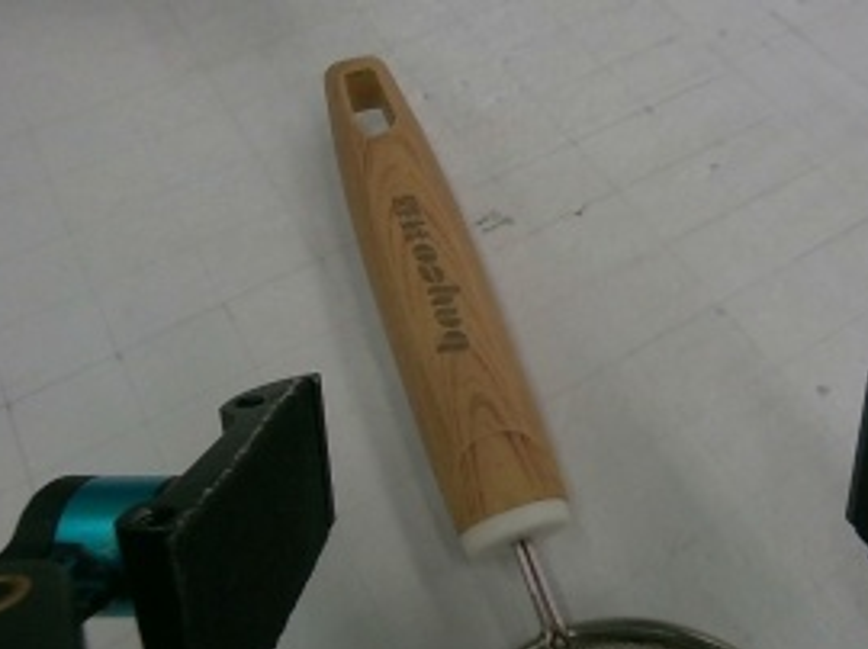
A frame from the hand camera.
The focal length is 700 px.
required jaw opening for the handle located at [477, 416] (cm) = 2.1
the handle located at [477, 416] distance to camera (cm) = 12.4
